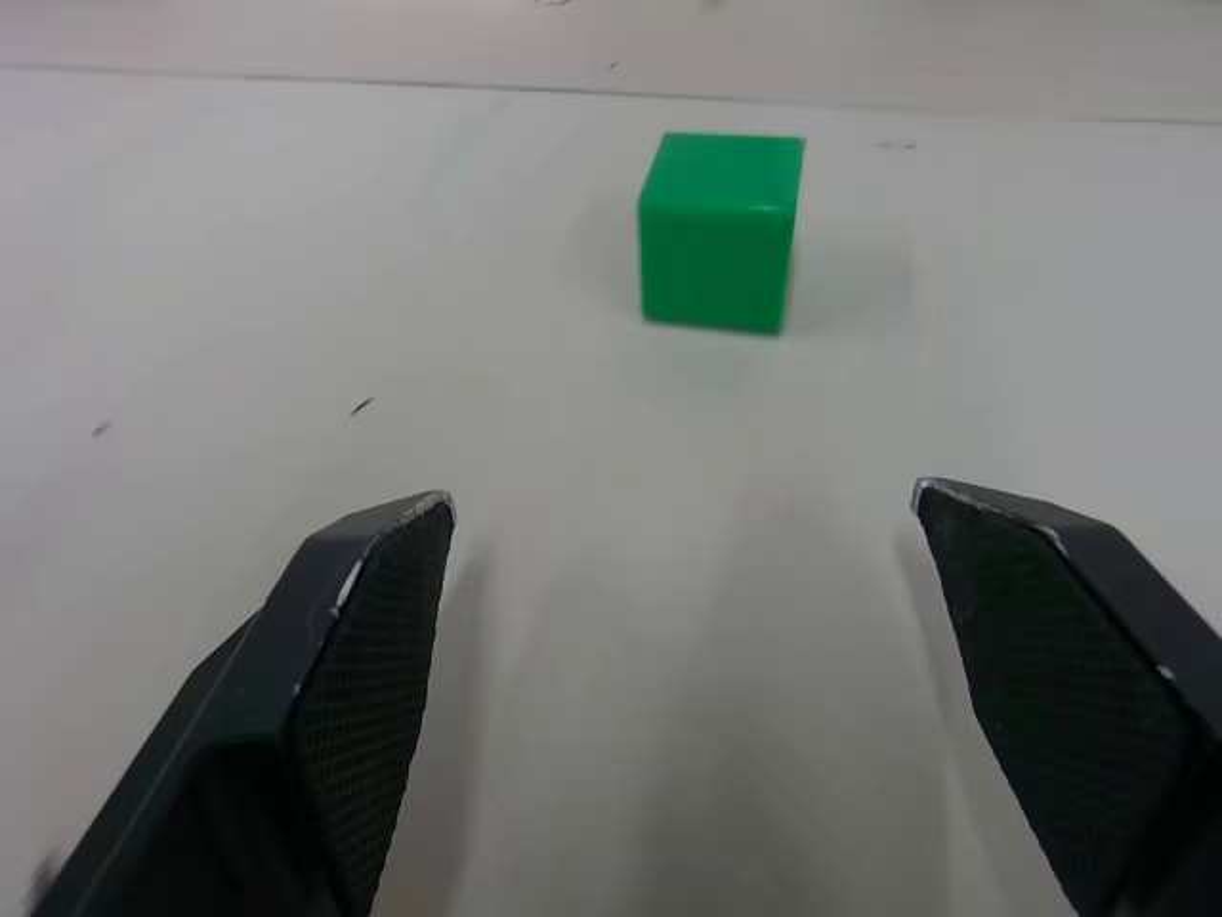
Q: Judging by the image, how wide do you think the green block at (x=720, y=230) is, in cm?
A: 2.9
